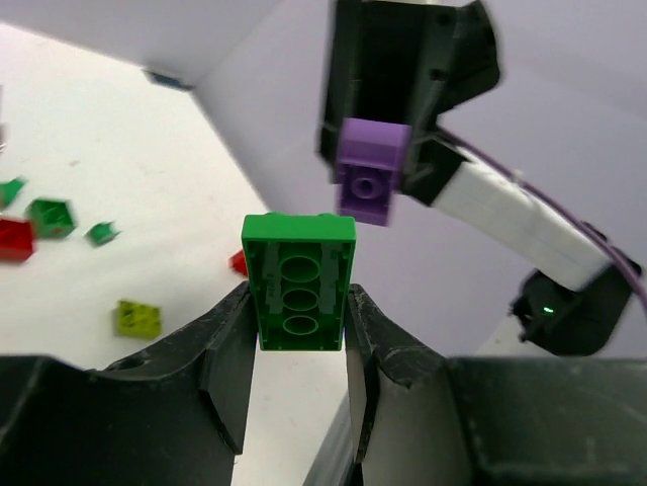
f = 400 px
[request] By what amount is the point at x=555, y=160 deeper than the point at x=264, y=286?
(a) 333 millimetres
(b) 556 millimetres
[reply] (b)
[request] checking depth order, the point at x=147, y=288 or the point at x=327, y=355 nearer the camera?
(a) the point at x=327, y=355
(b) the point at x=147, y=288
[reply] (b)
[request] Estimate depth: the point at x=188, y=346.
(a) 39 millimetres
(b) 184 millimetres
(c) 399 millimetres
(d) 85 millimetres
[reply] (d)
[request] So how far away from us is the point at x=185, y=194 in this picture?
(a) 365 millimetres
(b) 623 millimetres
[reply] (b)
